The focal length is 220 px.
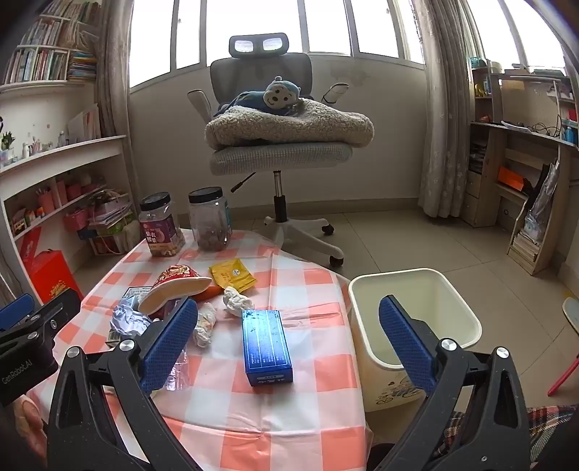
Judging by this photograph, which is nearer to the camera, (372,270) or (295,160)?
(295,160)

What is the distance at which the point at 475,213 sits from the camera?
1.098m

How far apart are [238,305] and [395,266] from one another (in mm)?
771

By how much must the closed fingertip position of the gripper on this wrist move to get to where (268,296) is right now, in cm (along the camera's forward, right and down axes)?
(27.7, -4.0, 7.5)

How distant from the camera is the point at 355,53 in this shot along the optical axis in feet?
3.353

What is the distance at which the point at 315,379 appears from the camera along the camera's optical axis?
0.246m

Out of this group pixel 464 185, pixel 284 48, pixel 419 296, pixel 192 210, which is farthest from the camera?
pixel 464 185

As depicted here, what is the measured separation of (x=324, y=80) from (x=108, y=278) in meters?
1.448

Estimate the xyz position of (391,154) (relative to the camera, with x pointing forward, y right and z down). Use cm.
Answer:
(131.8, 68.7, -55.1)

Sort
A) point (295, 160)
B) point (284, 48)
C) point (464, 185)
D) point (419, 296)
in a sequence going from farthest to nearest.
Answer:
1. point (464, 185)
2. point (284, 48)
3. point (295, 160)
4. point (419, 296)

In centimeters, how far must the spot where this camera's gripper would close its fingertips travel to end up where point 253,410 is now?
19.6

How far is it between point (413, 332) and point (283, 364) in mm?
202

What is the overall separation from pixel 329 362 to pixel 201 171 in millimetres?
1352

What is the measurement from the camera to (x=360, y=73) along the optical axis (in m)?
1.085

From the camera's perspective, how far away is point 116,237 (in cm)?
110.6

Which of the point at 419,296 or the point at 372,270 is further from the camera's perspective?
the point at 372,270

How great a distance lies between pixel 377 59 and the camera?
3.383 ft

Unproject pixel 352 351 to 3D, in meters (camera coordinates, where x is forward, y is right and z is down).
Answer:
(0.284, 0.091, 0.166)

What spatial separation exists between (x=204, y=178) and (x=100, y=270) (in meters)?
0.906

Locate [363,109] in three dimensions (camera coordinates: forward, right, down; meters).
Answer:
(1.194, 0.467, -0.806)

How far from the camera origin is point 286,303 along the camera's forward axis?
1.267 feet

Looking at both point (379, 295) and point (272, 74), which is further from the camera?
point (272, 74)

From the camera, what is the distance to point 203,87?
3.568 feet

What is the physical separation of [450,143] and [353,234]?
84.5cm

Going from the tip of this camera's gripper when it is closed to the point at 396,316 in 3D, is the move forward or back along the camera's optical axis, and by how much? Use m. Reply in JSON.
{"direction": "back", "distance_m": 0.040}

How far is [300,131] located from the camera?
0.605 metres

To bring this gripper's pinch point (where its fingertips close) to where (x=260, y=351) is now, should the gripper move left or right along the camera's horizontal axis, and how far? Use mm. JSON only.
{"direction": "left", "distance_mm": 37}
